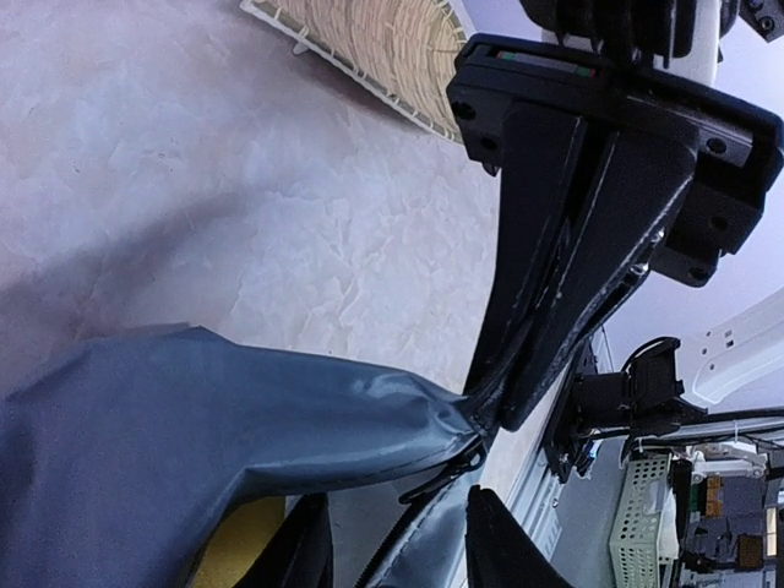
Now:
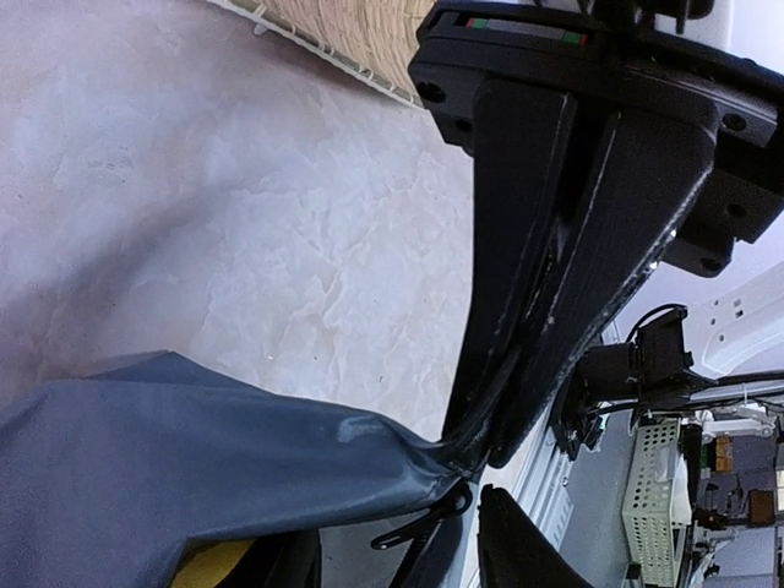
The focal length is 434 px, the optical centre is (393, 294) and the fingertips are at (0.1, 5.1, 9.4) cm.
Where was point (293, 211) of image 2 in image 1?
[319, 216]
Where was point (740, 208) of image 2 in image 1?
[722, 221]
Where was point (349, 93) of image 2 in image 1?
[373, 116]
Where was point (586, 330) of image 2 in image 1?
[588, 305]
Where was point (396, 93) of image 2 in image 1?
[418, 118]
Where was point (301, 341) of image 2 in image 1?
[319, 335]
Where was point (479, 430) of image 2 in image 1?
[496, 389]
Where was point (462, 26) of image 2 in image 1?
[493, 57]
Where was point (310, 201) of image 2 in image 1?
[334, 210]
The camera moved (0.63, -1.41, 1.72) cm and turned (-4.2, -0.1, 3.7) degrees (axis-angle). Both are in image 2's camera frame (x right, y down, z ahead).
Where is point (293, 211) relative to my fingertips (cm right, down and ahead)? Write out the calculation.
Match in image 1: (319, 216)
Lens distortion: small
Corrected for the turn = (319, 216) rotated by (4.2, 0.1, -3.7) degrees = (313, 188)
Disparity in y = 188 - 211 = -23 px
Pixels from centre = 188 - 294 = -106 px
Depth = (focal length · move down - pixels from centre · move ahead) / disparity = (434 · (-1.41) - (-106) · 1.72) / (-23) = (-611.94 - (-182.32)) / (-23) = -429.62 / (-23) = 18.7 cm
Right of the camera ≈ -4.4 cm
Down from the camera ≈ -3.7 cm
From the fingertips = (right, down, depth) - fingertips = (-4.4, -3.7, 18.7) - (0.1, 5.1, 9.4) = (-4.5, -8.8, 9.3) cm
Would closing now pinch that exact spot? no
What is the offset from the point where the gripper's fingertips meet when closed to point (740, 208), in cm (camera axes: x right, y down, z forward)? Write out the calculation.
Match in image 1: (722, 221)
Lens distortion: too large to triangulate
Depth ≈ 8.3 cm
Right of the camera ≈ 8.8 cm
Down from the camera ≈ -2.2 cm
From the fingertips = (right, down, depth) - fingertips = (8.8, -2.2, 8.3) - (0.1, 5.1, 9.4) = (8.7, -7.3, -1.1) cm
Would closing now pinch that exact spot? no
